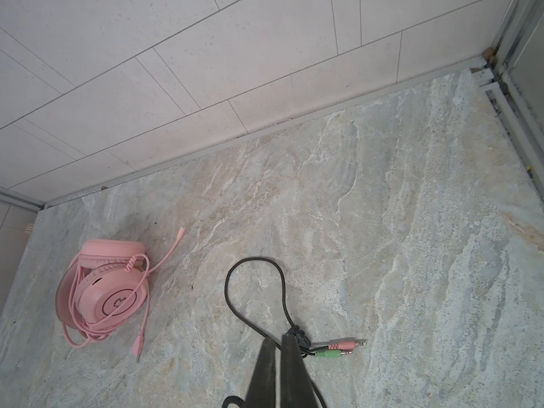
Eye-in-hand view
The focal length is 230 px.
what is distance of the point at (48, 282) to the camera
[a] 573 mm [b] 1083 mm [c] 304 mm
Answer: a
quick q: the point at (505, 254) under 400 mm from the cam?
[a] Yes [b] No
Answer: a
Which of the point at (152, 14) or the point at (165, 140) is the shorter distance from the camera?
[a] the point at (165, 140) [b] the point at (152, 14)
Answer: b
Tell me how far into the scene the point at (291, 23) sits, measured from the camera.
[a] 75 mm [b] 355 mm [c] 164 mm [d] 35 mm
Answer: b
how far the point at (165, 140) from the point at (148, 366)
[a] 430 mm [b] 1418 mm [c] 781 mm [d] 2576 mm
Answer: a
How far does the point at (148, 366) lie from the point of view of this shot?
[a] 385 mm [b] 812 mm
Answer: a
